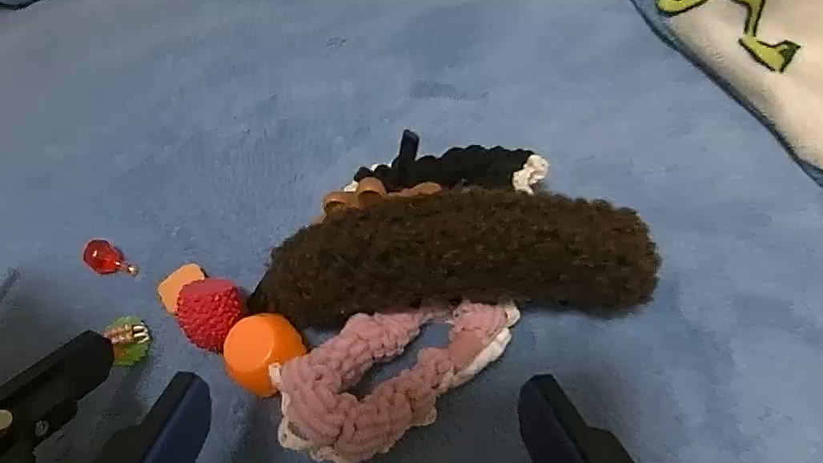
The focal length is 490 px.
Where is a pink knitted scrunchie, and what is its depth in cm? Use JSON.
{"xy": [372, 396], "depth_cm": 12.7}
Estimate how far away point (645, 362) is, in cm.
13.7
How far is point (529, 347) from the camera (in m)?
0.148
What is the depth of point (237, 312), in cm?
15.6
